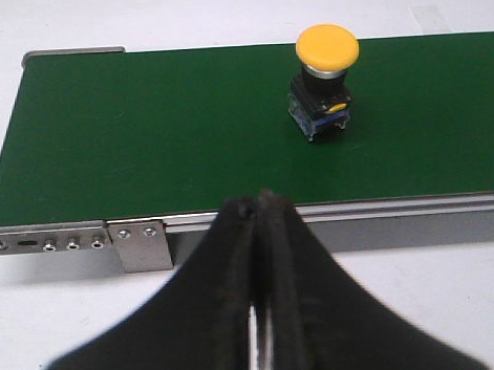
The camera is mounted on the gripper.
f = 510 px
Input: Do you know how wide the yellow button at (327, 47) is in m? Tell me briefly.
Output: 0.038 m
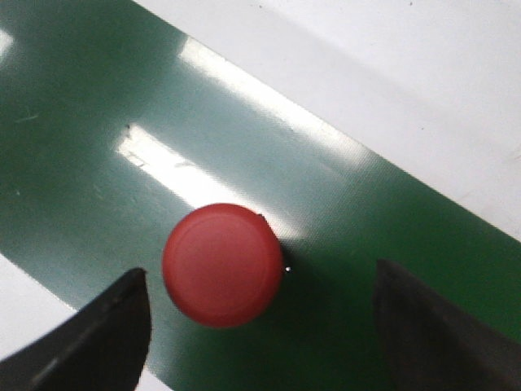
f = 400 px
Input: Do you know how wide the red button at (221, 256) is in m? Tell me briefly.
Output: 0.036 m
